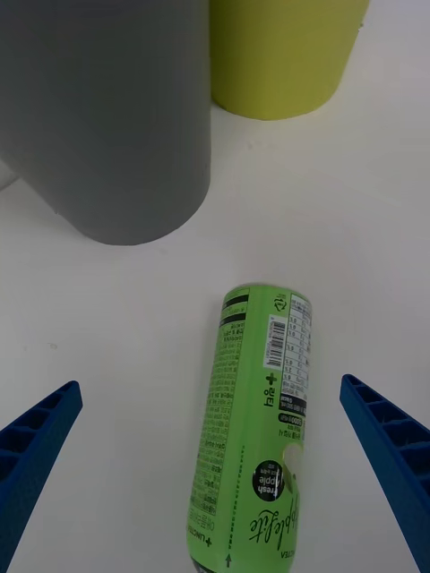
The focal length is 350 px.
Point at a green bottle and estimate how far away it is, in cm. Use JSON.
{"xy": [245, 498], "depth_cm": 18.3}
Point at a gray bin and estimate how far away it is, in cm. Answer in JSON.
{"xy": [116, 122], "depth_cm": 19.9}
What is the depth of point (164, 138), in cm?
23.0
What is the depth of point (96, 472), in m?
0.252
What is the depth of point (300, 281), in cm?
29.4
